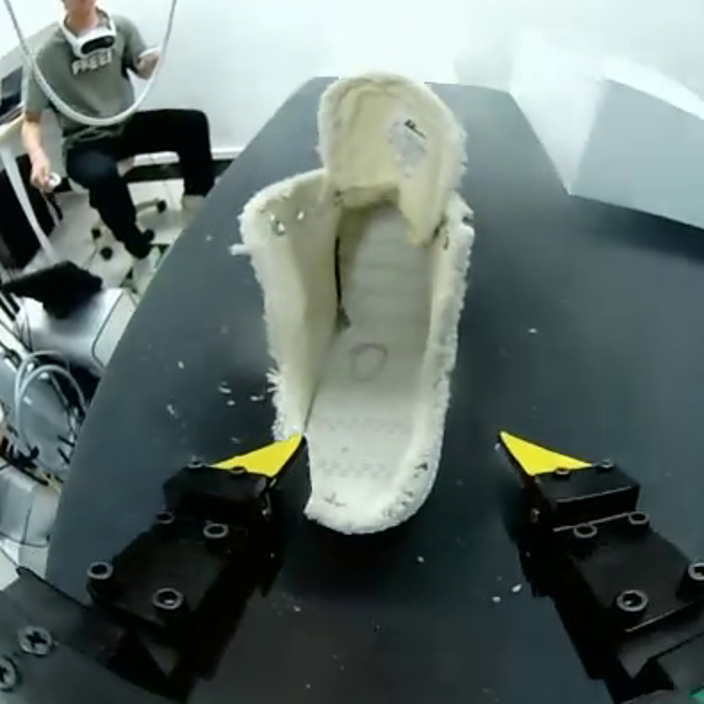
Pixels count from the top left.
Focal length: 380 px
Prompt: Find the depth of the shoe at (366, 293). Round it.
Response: ~10 inches

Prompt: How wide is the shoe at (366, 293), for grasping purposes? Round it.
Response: ~3 inches

